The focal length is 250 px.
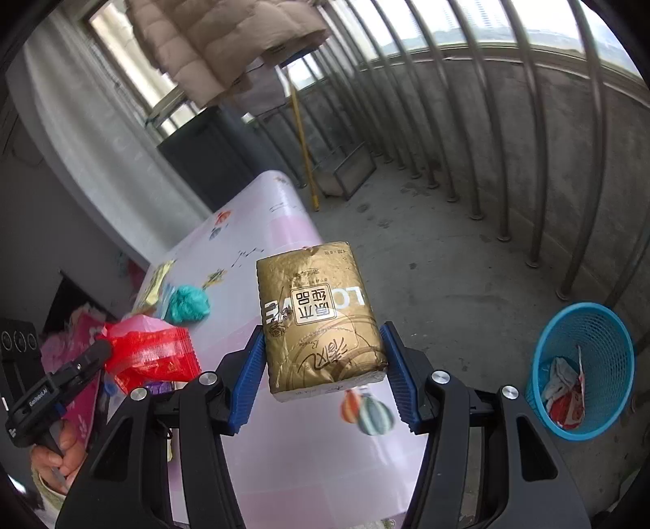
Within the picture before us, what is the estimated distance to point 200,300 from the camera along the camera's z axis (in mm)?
337

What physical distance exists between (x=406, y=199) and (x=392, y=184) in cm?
17.7

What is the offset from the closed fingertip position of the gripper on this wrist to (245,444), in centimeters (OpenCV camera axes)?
(-7.1, 12.2, 4.9)

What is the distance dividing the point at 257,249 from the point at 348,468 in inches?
12.84

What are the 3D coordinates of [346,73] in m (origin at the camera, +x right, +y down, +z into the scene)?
(0.124, -1.048, 1.039)

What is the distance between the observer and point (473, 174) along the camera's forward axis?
673 mm

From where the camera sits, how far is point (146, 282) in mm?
647

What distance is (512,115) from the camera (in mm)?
415

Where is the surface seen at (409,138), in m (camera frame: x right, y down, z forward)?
(0.397, -0.598, 0.997)

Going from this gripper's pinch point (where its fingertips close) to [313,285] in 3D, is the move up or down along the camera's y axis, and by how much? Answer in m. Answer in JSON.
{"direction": "up", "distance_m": 0.029}

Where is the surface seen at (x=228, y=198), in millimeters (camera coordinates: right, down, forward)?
(-424, -312, 1033)

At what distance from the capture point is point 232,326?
29.5cm

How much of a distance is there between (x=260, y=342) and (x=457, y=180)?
101.2 centimetres

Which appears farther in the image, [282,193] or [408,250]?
[408,250]

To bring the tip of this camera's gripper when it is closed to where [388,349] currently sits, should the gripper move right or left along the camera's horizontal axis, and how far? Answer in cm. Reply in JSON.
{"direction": "right", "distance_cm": 2.6}

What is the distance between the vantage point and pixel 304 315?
4.08 inches

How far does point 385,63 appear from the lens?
66.4 centimetres

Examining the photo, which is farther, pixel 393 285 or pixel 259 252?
pixel 393 285

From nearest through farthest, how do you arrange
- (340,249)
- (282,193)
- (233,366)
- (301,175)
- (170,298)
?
(233,366), (340,249), (170,298), (282,193), (301,175)

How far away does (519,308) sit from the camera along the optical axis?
51.5 centimetres

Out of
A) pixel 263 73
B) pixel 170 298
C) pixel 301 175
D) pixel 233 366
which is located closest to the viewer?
pixel 233 366

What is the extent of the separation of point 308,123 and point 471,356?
157.6cm

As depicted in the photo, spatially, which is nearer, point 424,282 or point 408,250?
point 424,282

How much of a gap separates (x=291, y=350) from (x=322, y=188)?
1.38m

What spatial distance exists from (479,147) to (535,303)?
1.683 feet

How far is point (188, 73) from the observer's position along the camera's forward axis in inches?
21.35

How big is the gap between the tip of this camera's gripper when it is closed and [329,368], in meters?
0.04
